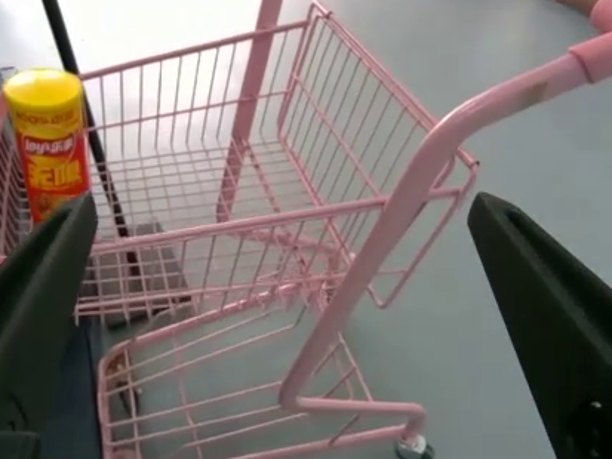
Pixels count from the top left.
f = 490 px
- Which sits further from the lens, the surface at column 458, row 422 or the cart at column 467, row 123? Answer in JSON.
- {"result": "surface at column 458, row 422"}
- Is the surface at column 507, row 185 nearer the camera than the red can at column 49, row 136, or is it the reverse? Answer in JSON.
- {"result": "red can at column 49, row 136"}
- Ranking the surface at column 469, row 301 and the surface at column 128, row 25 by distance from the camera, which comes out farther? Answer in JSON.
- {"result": "surface at column 128, row 25"}
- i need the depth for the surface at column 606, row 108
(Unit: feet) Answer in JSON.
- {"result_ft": 6.9}
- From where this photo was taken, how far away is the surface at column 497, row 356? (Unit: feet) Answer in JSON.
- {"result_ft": 4.2}
